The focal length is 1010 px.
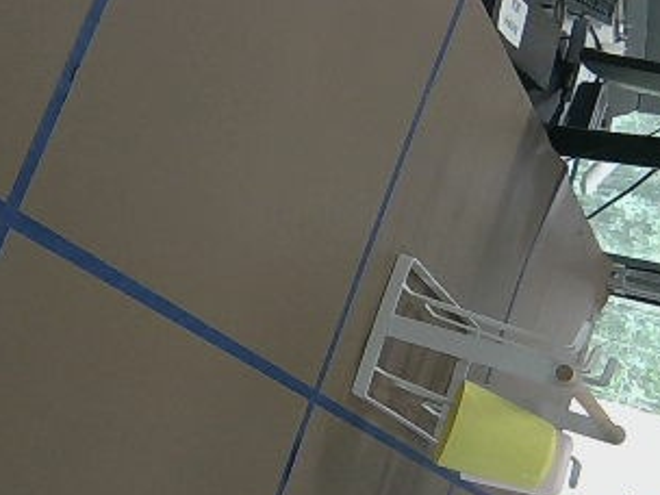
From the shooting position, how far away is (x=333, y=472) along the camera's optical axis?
2.917 feet

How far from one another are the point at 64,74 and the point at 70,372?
0.168 m

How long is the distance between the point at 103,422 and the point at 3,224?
15.9 cm

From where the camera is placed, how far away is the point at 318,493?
87.2 centimetres

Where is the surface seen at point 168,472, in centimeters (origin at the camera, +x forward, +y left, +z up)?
(66.6, 10.7, -14.9)

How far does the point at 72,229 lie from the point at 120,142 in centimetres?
5.7

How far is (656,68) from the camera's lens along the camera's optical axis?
1106mm

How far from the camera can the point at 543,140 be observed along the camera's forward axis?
119.4 cm

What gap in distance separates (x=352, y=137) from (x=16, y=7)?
14.48 inches

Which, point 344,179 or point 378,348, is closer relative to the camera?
point 344,179

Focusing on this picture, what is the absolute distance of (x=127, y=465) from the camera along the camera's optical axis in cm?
62.3

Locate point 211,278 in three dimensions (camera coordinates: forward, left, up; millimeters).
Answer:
(661, 78, -21)

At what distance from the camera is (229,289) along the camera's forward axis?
683 mm

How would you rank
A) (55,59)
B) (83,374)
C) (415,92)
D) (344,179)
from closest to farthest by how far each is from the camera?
(55,59), (83,374), (344,179), (415,92)

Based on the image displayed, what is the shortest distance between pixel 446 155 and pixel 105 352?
18.54 inches

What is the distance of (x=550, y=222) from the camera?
1288 millimetres

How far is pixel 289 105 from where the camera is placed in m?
0.700

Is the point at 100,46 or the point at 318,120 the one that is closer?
the point at 100,46

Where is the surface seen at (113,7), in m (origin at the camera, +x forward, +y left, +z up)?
(0.525, 0.115, 0.128)

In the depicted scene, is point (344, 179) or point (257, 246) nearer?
point (257, 246)

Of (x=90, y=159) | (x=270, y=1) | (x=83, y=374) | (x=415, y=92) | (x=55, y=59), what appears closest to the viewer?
(x=55, y=59)

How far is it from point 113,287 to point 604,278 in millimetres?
1141

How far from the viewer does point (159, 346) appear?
62.6cm
